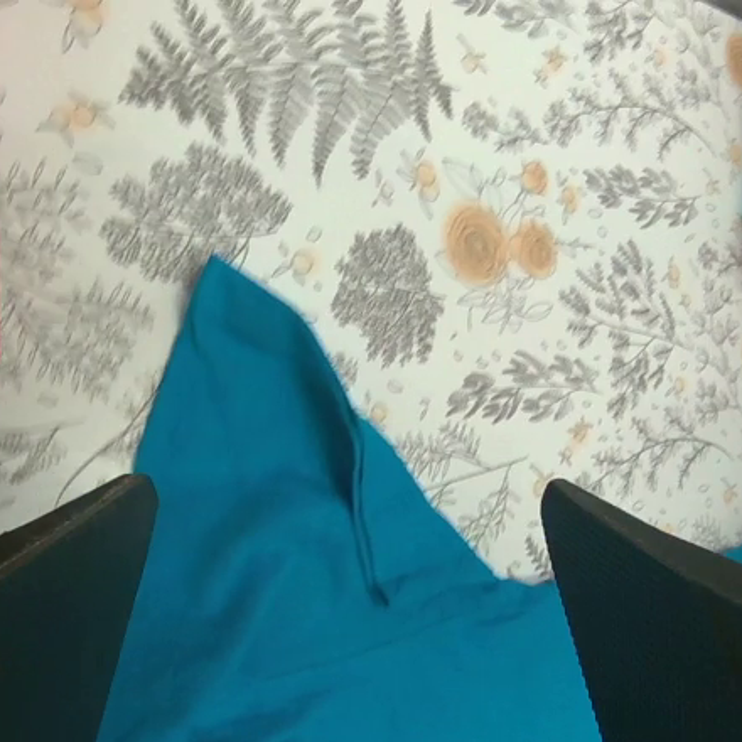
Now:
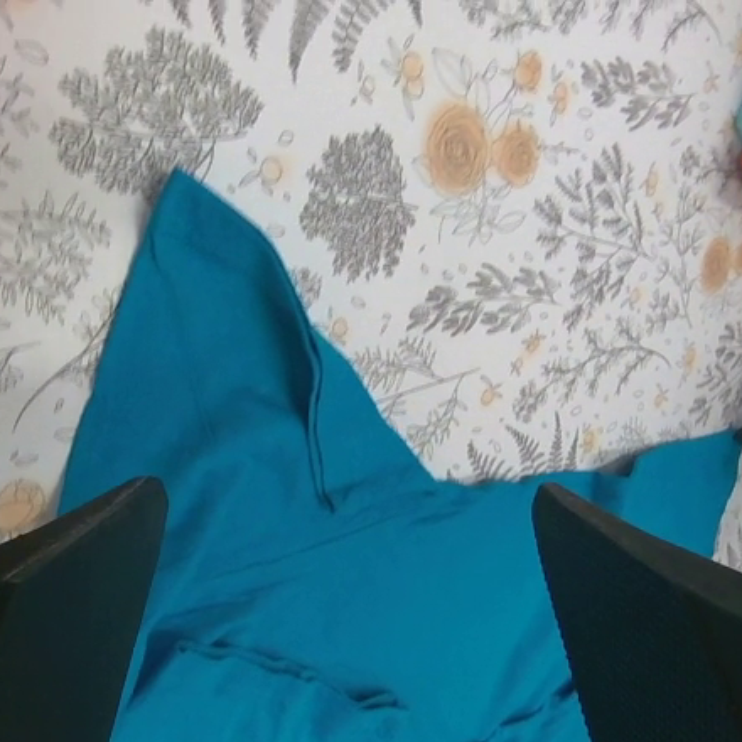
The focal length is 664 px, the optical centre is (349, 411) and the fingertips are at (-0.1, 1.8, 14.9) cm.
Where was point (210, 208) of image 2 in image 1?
[245, 292]
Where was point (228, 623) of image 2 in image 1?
[278, 735]
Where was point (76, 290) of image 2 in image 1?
[120, 370]
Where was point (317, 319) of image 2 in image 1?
[356, 403]
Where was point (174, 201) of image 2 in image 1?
[212, 286]
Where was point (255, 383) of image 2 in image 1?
[296, 463]
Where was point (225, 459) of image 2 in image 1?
[267, 543]
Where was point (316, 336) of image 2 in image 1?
[355, 413]
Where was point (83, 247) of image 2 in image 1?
[128, 330]
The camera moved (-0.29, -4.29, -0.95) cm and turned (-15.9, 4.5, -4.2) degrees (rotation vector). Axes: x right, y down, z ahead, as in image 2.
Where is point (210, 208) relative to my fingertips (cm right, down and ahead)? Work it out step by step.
In image 1: (245, 292)
Lens distortion: small
Without the rotation = (245, 292) rotated by (15.9, -4.5, 4.2) degrees = (195, 72)
Parallax in y = 72 - 208 = -136 px
Pixels from centre = 72 - 411 = -339 px
Depth = (focal length * move down - pixels from centre * move ahead) / parallax = (664 * (-4.29) - (-339) * (-0.95)) / (-136) = (-2848.56 - 322.05) / (-136) = -3170.61 / (-136) = 23.3 cm
Right of the camera = (x - centre x) * depth / focal length = (210 - 349) * 23.3 / 664 = -4.9 cm
Down from the camera = (y - centre y) * depth / focal length = (208 - 411) * 23.3 / 664 = -7.1 cm
Offset = (right, down, depth) - fingertips = (-4.9, -7.1, 23.3) - (-0.1, 1.8, 14.9) = (-4.8, -8.9, 8.4) cm
Between the fingers? no
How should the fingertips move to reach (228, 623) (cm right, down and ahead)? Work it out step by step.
In image 1: (278, 735)
Lens distortion: small
Without the rotation = (278, 735) rotated by (15.9, -4.5, 4.2) degrees = (218, 525)
Parallax in y = 525 - 623 = -98 px
Pixels from centre = 525 - 411 = 114 px
Depth = (focal length * move down - pixels from centre * move ahead) / parallax = (664 * (-4.29) - 114 * (-0.95)) / (-98) = (-2848.56 - (-108.3)) / (-98) = -2740.26 / (-98) = 28.0 cm
Right of the camera = (x - centre x) * depth / focal length = (228 - 349) * 28.0 / 664 = -5.1 cm
Down from the camera = (y - centre y) * depth / focal length = (623 - 411) * 28.0 / 664 = 8.9 cm
Offset = (right, down, depth) - fingertips = (-5.1, 8.9, 28.0) - (-0.1, 1.8, 14.9) = (-5.0, 7.1, 13.1) cm
Between the fingers? no
